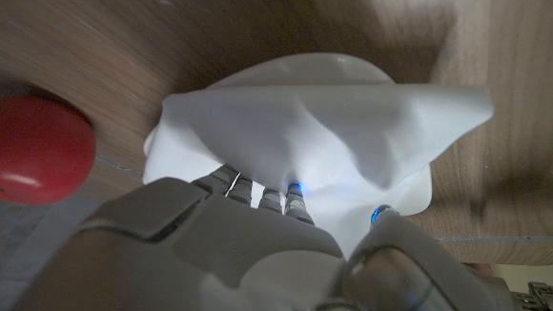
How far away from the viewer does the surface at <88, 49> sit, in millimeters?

109 millimeters

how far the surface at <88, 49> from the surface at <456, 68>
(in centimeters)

17.3 centimeters

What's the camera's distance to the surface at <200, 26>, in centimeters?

9.2 centimeters

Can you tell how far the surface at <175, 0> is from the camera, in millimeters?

85 millimeters

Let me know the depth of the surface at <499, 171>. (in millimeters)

142 millimeters

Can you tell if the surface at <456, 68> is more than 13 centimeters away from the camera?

no

